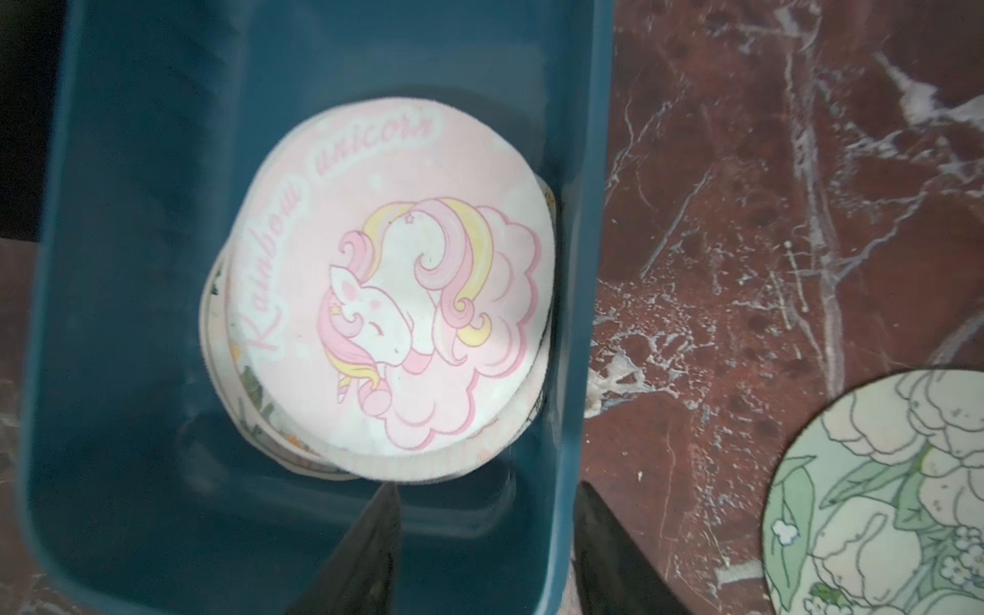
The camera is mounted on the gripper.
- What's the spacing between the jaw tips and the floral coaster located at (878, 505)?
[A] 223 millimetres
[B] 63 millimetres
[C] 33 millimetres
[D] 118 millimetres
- A
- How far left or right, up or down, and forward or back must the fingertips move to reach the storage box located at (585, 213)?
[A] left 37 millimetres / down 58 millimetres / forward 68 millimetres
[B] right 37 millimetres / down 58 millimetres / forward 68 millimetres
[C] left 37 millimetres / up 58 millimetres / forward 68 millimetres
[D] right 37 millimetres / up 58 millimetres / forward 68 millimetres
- D
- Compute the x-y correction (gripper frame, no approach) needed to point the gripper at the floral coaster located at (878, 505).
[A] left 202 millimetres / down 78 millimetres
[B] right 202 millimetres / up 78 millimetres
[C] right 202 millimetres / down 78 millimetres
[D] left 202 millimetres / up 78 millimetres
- C
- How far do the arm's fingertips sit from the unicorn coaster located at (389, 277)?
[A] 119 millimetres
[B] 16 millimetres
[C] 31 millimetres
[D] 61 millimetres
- A
